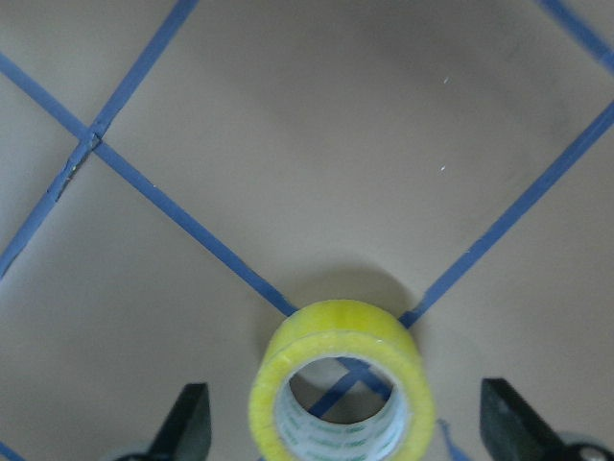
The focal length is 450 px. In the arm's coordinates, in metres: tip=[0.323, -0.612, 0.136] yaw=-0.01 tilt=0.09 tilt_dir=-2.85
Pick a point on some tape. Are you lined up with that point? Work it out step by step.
Tape: at (336, 328)
Where the gripper would land: (345, 286)
Gap right in the image ≈ -0.005 m
Gap up in the image ≈ -0.014 m
Image right, in the arm's axes = (cos(yaw), sin(yaw)) = (cos(-0.01), sin(-0.01)) = (1.000, -0.010)
Image up, in the arm's axes = (-sin(yaw), cos(yaw)) = (0.010, 1.000)
Move = gap right × image right + gap up × image up = -0.005 × (1.000, -0.010) + (-0.014) × (0.010, 1.000) = (-0.005, -0.014) m
Goal = tip + move = (0.323, -0.612) + (-0.005, -0.014) = (0.318, -0.626) m
Length of the move = √((-0.005)² + (-0.014)²) = 0.015 m
Lined up (within 0.02 m)? 0.015 < 0.02, so yes
